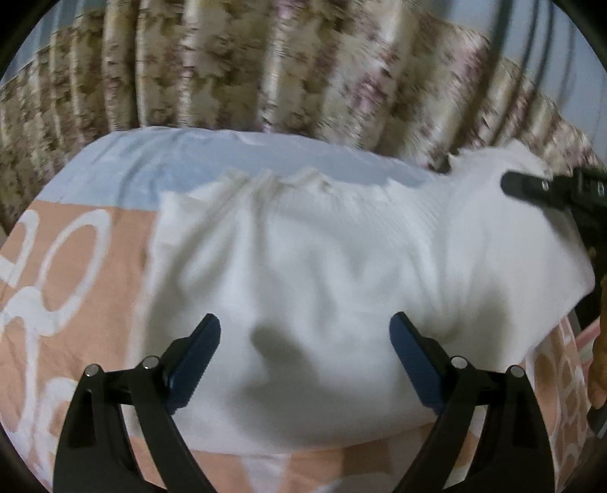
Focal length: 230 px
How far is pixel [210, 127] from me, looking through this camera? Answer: Close to 0.51 meters.
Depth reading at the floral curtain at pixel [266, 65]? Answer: That's 0.44 meters.
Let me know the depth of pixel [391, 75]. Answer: Pixel [391, 75] sits about 0.37 meters away.
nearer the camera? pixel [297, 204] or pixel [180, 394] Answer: Pixel [180, 394] is closest.
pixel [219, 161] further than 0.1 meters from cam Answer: yes
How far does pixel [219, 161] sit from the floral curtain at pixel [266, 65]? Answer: It comes to 0.36 meters.
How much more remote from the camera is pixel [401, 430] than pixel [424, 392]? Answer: Pixel [401, 430] is farther by 0.05 meters.
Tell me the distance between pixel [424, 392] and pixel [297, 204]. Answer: I get 0.21 meters.
